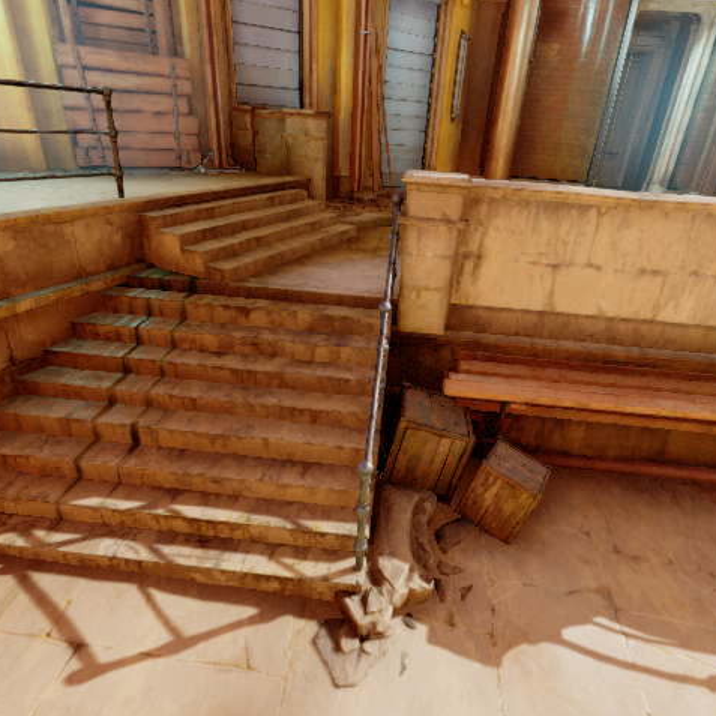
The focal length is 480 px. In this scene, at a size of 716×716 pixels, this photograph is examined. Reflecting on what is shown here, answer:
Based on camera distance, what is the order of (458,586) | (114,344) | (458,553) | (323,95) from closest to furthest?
(458,586) → (458,553) → (114,344) → (323,95)

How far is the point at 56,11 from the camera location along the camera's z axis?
6.56 metres

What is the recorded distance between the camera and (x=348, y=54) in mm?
8433

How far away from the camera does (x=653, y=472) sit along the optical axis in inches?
201

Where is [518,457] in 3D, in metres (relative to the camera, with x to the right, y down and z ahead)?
(1.53, 0.94, 4.47)

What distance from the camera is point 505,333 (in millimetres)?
4911

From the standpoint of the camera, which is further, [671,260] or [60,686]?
[671,260]

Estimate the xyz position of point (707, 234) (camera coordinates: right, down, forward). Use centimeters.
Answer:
(319, -112, 428)

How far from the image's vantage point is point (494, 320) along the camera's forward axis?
4.86 m

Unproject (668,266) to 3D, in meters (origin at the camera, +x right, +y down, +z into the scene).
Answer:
(2.93, -0.86, 4.43)

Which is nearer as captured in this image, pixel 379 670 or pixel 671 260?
pixel 379 670

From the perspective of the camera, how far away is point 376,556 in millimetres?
3692

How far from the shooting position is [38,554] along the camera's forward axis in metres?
3.71

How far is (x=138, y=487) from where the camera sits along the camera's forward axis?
160 inches

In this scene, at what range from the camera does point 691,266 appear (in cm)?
441

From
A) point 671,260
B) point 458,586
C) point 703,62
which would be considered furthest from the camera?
point 703,62

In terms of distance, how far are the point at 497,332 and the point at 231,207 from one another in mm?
3651

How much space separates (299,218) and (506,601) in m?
5.47

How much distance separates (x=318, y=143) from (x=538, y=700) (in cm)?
765

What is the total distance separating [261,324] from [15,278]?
2118mm

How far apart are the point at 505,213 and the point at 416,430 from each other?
2152mm

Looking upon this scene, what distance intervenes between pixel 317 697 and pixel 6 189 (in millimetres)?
5821

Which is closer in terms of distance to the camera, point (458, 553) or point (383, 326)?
point (383, 326)
